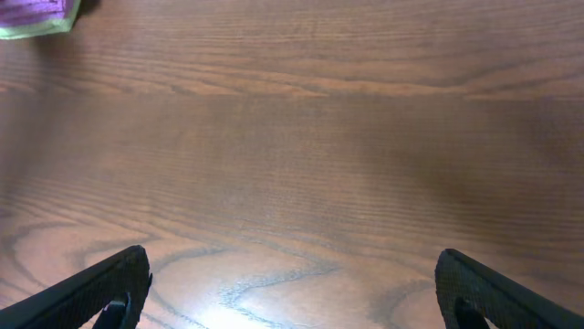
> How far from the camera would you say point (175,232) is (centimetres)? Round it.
32 cm
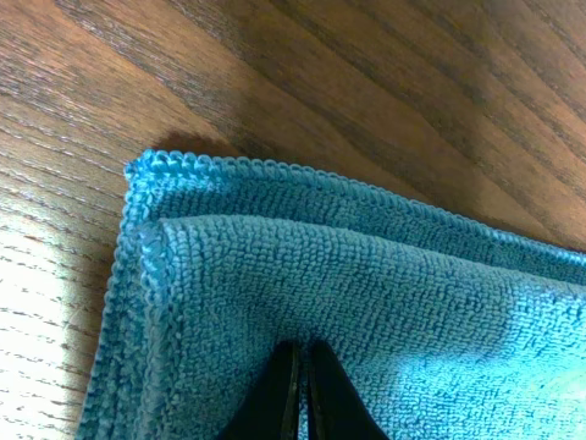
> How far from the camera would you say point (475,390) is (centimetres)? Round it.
11 cm
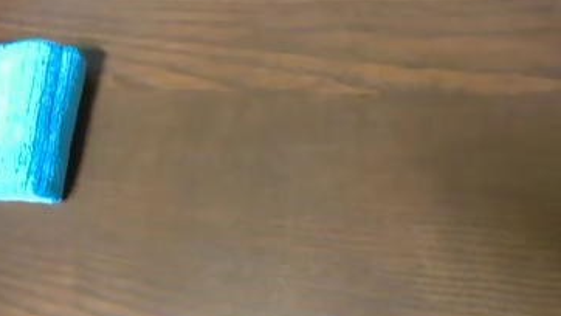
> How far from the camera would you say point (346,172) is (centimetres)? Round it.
32 cm
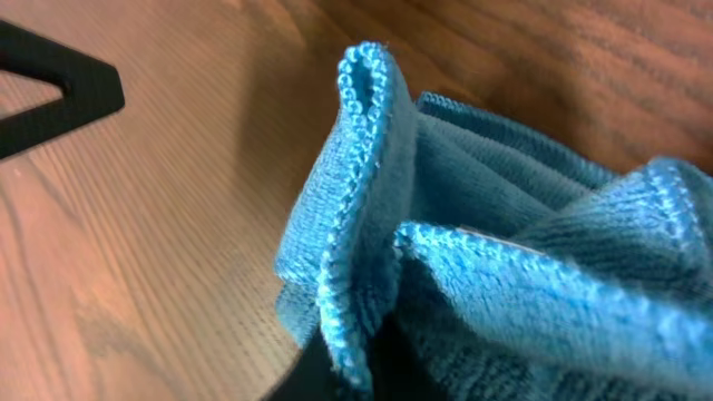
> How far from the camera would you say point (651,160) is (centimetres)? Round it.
12 cm
